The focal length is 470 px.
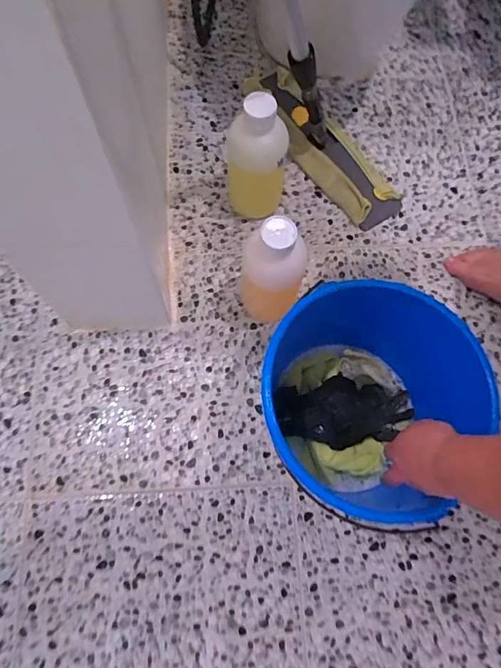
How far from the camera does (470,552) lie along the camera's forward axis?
2.274ft

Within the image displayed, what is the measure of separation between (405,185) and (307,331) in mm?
384

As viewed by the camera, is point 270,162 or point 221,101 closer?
point 270,162

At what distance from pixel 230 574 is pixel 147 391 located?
29.9 cm

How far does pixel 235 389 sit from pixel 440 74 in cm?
79.0

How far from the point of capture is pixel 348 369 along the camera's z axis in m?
0.709

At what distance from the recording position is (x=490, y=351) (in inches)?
31.31

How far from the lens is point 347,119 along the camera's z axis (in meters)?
0.919

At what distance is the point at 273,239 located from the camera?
1.974ft

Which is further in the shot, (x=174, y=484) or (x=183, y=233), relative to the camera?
(x=183, y=233)

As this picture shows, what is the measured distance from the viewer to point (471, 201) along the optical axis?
0.888 m

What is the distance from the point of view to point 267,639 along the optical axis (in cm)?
64.8

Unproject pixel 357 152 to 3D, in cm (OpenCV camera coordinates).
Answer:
(20.7, -35.0, 90.4)

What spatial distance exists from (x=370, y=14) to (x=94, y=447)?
0.774 m

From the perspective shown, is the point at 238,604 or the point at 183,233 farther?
the point at 183,233

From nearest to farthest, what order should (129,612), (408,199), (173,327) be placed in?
(129,612)
(173,327)
(408,199)

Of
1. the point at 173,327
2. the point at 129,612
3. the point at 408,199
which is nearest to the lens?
the point at 129,612

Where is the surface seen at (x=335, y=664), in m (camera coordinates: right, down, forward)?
(0.116, 0.451, 0.639)

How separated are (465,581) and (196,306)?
58.6 centimetres

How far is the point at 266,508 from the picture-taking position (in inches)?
27.75

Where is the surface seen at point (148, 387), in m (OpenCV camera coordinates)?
(-0.166, 0.086, 0.759)

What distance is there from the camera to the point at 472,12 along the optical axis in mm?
1026

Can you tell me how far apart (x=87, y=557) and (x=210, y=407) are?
0.910ft
